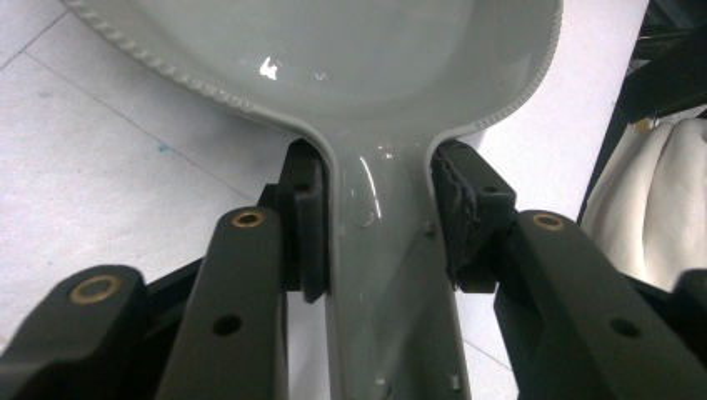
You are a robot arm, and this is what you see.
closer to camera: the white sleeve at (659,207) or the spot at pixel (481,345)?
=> The spot at pixel (481,345).
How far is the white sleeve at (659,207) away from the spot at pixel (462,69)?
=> 23.8 centimetres.
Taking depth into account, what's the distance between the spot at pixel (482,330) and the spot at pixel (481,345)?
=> 0.6 centimetres.
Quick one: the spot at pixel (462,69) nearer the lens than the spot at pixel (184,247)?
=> Nope.
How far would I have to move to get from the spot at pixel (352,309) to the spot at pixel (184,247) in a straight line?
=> 5.6 centimetres.
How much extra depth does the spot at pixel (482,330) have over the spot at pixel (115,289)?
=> 8.3 centimetres.
